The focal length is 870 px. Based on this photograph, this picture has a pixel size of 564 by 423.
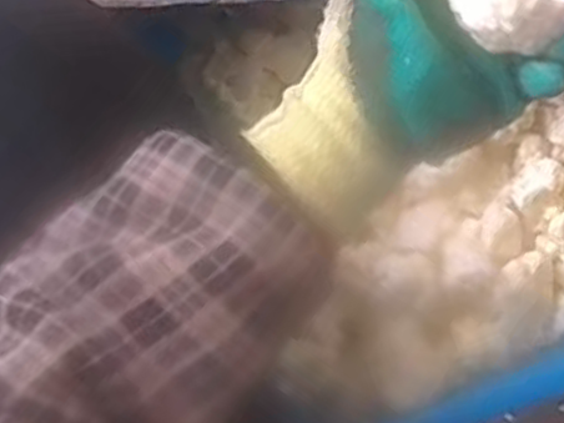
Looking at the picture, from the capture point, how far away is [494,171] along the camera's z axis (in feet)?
1.926

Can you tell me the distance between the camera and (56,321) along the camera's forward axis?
0.352 m

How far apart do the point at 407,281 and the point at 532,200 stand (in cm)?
9.8

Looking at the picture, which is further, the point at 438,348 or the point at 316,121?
the point at 438,348

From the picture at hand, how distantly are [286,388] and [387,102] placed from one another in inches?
10.35

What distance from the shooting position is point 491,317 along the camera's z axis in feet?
1.845

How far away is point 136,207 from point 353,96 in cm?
10.2

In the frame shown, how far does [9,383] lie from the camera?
0.340 m

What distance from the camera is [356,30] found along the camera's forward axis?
37.3 centimetres

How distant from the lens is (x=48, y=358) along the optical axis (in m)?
0.342

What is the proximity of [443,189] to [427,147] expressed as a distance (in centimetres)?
19.0

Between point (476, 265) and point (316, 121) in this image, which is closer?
point (316, 121)

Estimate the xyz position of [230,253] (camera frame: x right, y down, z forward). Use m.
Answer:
(-0.019, 0.016, 0.357)

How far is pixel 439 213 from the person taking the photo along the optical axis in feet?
1.942

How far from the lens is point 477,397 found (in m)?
0.535

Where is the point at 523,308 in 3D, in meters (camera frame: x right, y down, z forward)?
(0.160, 0.066, 0.570)

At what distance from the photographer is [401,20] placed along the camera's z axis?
370 mm

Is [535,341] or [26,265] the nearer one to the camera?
[26,265]

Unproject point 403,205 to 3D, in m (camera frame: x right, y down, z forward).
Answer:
(0.083, -0.004, 0.592)

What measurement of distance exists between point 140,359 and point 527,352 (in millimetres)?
314

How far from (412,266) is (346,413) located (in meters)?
0.102
